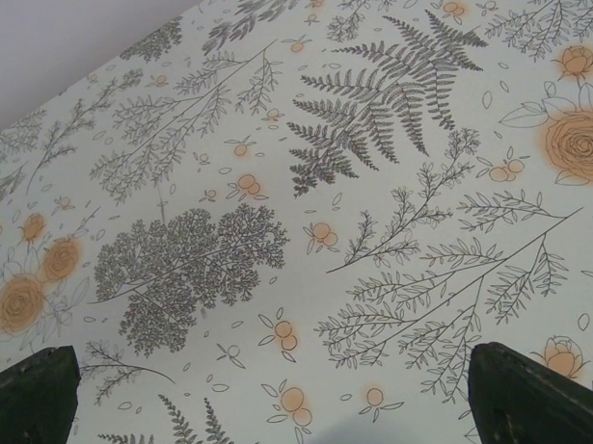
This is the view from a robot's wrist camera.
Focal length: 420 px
The floral tablecloth at x=257, y=180 is at a depth of 0.269 meters.
Relative to the camera, pixel x=476, y=263 sits at a depth of 0.230 meters.
The depth at pixel x=10, y=297 is 0.273 meters.
